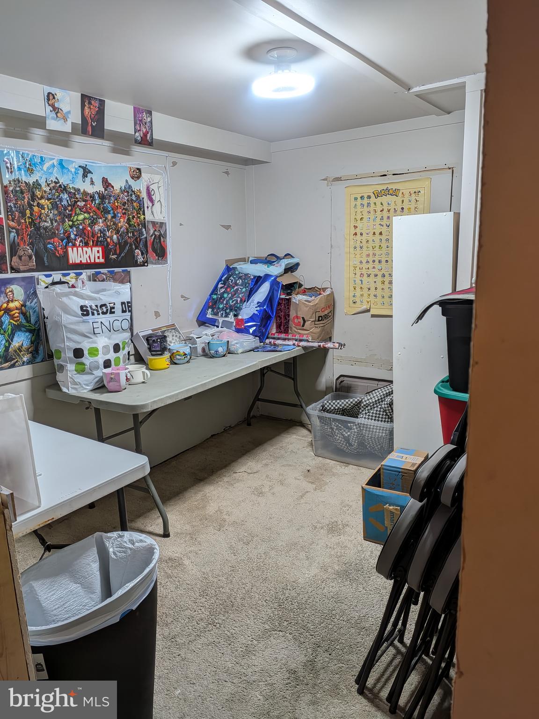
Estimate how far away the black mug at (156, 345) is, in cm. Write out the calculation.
Edge pixels: (156, 334), (156, 356)
Physical span ≈ 12.8 cm
Span in the image = 356 - 334 = 22 px
Focal length ≈ 500 px
Depth = focal length · physical span / span in the image = 500 · 12.8 / 22 = 290.9 cm
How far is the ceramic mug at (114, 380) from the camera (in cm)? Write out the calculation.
Edge pixels: (103, 378), (129, 378)
Physical span ≈ 13.5 cm
Span in the image = 129 - 103 = 26 px
Depth = focal length · physical span / span in the image = 500 · 13.5 / 26 = 259.6 cm
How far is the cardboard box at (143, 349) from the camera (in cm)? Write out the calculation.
Edge pixels: (135, 353), (180, 329)
Physical span ≈ 32.1 cm
Span in the image = √((180 - 135)² + (353 - 329)²) = 51 px
Depth = focal length · physical span / span in the image = 500 · 32.1 / 51 = 314.7 cm
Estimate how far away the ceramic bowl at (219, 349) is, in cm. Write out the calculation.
Edge pixels: (207, 348), (228, 348)
Physical span ≈ 13.3 cm
Span in the image = 228 - 207 = 21 px
Depth = focal length · physical span / span in the image = 500 · 13.3 / 21 = 316.7 cm
